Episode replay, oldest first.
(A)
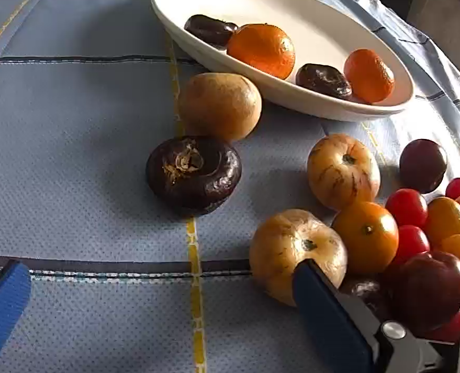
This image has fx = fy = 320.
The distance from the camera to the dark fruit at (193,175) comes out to 0.15 m.
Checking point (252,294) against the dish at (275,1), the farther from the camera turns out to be the dish at (275,1).
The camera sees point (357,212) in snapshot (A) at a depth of 0.15 m.
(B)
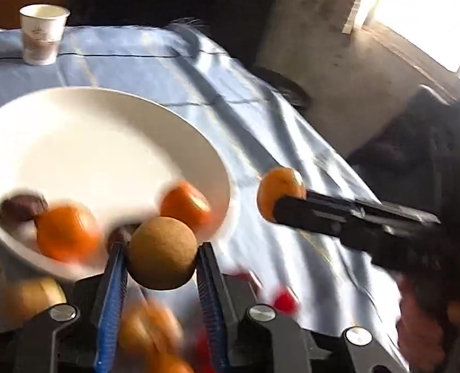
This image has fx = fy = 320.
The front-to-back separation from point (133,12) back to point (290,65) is 0.55 m.
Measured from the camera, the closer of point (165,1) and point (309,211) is point (309,211).
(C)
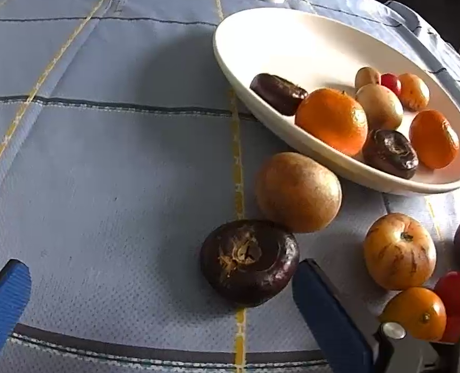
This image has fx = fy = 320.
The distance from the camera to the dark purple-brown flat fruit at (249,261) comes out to 0.14 m.
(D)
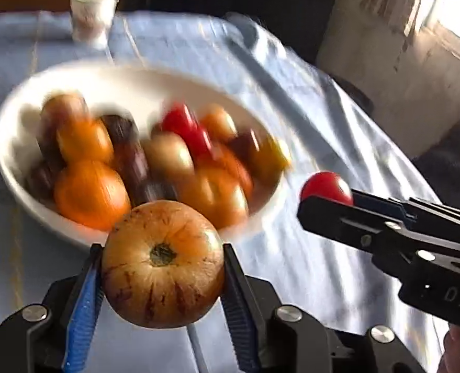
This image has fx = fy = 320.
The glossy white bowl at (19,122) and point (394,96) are 1.60 m apart.
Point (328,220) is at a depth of 0.15 m.
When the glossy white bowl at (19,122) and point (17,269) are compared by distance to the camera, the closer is point (17,269).
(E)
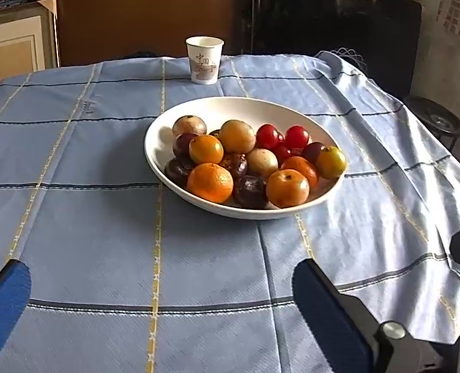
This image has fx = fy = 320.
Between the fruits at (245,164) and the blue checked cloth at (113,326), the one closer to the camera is the blue checked cloth.
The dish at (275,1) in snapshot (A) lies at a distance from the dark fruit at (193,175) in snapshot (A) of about 0.30 m.
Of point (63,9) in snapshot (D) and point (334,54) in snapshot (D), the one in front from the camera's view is point (63,9) in snapshot (D).
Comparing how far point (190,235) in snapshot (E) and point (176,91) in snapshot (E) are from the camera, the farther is point (176,91) in snapshot (E).
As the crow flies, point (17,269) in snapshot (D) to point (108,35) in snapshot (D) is 0.43 m.
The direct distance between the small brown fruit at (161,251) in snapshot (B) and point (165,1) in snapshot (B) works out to 1.36 m.
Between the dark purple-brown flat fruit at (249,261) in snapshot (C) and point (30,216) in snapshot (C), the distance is 0.12 m.
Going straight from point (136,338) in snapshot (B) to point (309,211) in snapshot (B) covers 0.13 m.
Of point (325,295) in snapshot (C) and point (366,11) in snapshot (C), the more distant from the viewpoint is point (366,11) in snapshot (C).
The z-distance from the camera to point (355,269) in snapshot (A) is 0.14 m.
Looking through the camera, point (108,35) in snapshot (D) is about 0.46 m away.
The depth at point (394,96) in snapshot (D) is 1.41 m.
